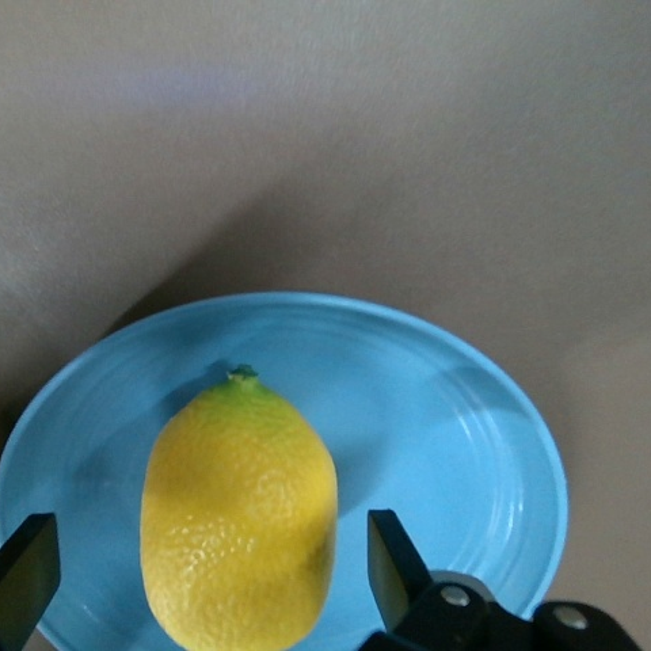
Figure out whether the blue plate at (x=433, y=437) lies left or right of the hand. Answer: Right
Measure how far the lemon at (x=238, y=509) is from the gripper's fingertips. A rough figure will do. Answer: 3 centimeters
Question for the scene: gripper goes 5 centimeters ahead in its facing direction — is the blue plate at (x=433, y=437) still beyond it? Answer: No
